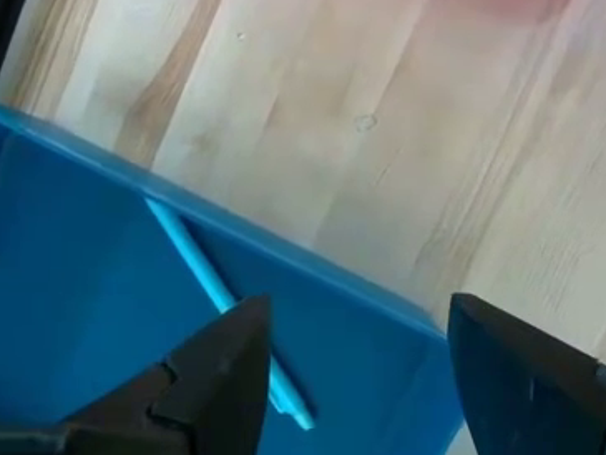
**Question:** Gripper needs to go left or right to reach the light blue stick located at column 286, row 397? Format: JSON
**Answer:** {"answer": "left"}

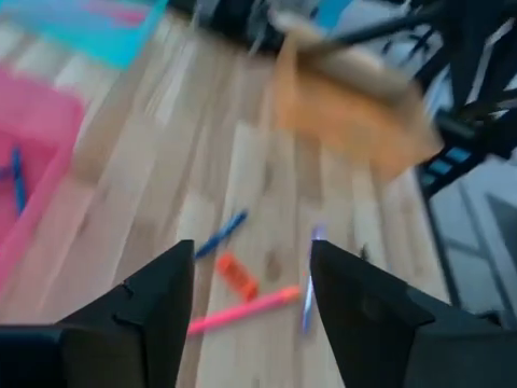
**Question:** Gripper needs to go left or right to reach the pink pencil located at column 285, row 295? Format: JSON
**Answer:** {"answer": "right"}

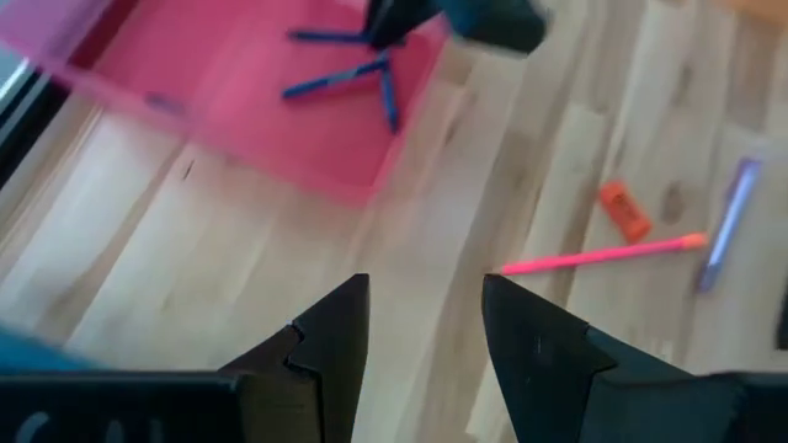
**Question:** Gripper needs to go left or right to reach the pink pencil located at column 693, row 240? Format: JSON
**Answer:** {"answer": "right"}

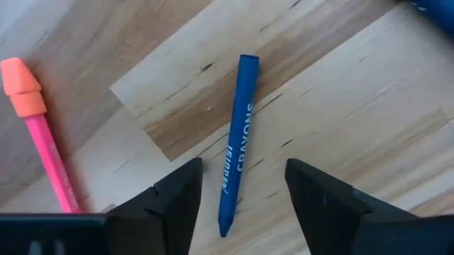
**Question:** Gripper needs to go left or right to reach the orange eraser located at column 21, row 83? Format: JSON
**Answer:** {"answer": "left"}

